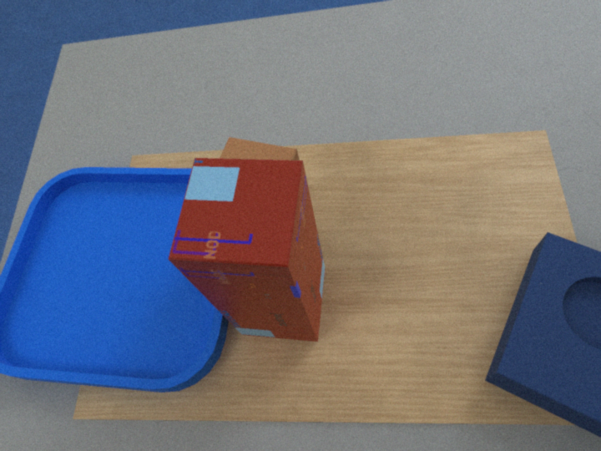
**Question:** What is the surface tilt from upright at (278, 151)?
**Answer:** 90°

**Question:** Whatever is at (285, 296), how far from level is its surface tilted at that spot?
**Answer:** 90°

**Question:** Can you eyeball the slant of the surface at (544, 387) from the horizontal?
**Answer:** 0°

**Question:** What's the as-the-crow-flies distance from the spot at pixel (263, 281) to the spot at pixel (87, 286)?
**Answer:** 21 centimetres

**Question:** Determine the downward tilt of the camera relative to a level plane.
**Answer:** 62°

